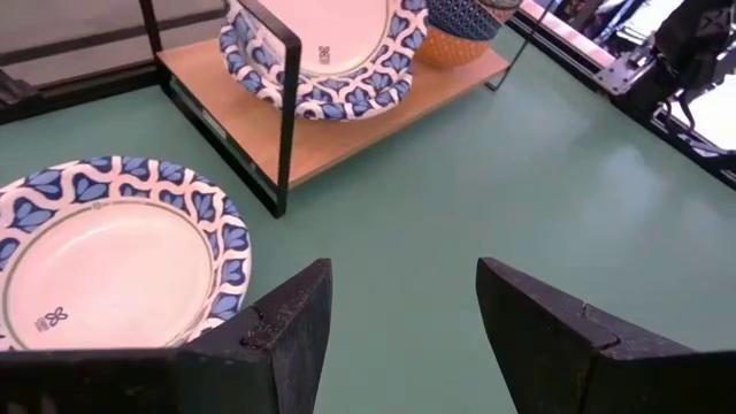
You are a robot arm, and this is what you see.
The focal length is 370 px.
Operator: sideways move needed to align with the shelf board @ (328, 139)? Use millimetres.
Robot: left 53
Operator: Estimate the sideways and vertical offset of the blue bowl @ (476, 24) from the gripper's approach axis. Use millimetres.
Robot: right 106 / up 110
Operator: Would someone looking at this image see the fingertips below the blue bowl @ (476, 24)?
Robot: yes
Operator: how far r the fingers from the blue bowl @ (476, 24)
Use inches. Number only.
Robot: 15.6
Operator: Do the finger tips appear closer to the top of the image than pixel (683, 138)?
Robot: no
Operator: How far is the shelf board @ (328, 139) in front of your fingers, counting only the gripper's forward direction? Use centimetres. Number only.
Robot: 26.5
